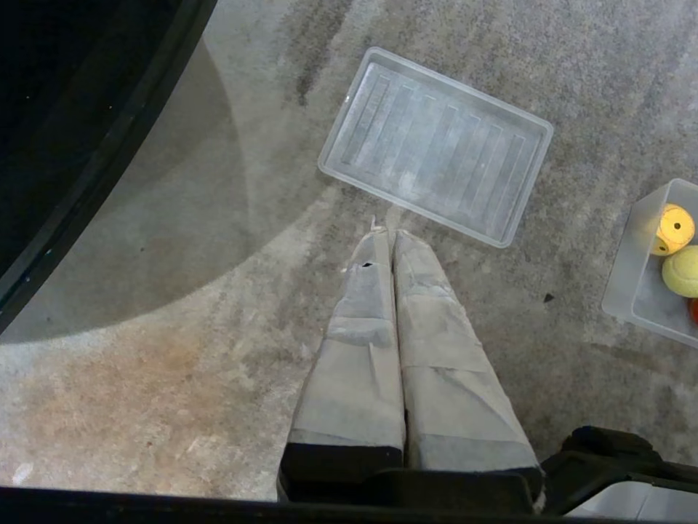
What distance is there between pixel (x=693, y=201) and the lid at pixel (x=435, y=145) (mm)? approximately 362mm
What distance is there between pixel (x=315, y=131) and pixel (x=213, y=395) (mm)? approximately 362mm
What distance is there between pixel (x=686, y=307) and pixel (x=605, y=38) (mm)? approximately 389mm
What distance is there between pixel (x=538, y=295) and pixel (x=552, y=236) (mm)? approximately 81mm
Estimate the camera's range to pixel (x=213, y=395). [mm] approximately 578mm
